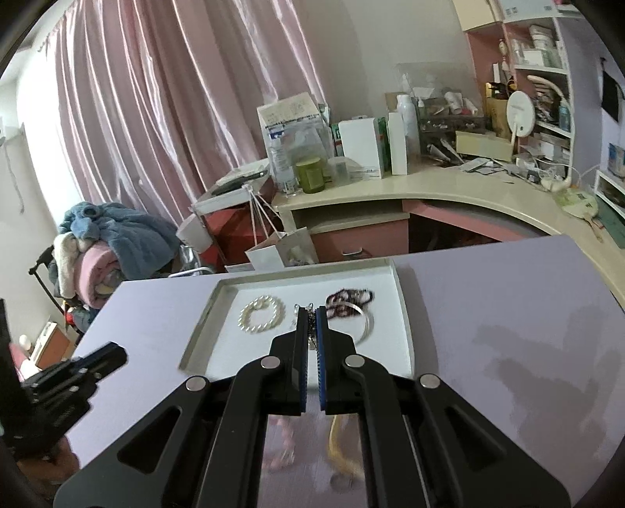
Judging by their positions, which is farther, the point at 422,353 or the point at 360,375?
the point at 422,353

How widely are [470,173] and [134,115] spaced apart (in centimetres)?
145.0

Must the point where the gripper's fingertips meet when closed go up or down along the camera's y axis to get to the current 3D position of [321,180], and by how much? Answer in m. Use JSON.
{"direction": "up", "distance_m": 0.258}

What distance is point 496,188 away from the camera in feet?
1.678

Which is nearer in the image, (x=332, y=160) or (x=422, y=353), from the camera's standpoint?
(x=422, y=353)

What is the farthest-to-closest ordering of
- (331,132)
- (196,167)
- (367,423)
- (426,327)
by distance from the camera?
(196,167), (331,132), (426,327), (367,423)

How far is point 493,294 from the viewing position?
10.56 inches

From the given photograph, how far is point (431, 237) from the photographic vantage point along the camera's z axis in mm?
906

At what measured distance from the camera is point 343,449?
178 millimetres

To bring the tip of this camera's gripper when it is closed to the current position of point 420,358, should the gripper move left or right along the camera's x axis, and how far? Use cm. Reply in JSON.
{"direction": "right", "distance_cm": 12.4}

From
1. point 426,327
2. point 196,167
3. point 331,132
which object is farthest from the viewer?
point 196,167

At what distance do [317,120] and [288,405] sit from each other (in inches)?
30.06

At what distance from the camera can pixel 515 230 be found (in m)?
0.447

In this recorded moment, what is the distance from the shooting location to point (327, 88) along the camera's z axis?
75.2 cm

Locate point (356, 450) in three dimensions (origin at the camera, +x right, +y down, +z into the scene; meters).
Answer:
(0.043, 0.192, 0.174)

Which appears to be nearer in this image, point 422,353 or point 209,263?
point 422,353

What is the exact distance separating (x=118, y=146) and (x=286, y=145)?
1.052 m

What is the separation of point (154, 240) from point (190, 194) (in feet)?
0.995

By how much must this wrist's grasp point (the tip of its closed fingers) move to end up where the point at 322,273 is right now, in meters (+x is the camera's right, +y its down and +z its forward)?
(0.016, -0.006, 0.250)

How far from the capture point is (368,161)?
2.236 ft

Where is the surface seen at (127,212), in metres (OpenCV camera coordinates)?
(-0.977, -0.221, 0.987)

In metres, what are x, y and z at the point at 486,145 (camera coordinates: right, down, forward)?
(0.602, -0.374, 0.606)

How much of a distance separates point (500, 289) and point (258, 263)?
627mm

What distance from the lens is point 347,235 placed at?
0.753 meters

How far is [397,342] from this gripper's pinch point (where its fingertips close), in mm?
182

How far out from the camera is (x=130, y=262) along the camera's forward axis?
851mm

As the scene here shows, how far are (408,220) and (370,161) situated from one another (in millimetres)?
215
